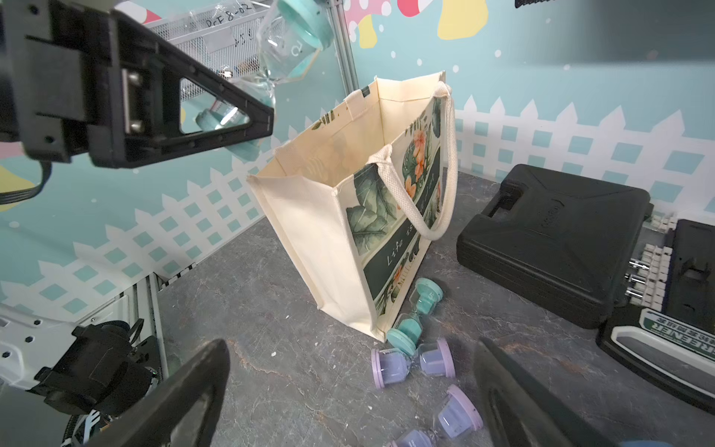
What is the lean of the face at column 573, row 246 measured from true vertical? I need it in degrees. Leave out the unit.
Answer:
90
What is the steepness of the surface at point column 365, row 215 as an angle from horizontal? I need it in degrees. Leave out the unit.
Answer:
87
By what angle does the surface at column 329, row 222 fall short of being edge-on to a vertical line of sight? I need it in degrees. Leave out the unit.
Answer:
5
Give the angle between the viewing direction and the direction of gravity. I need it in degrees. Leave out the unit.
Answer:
50
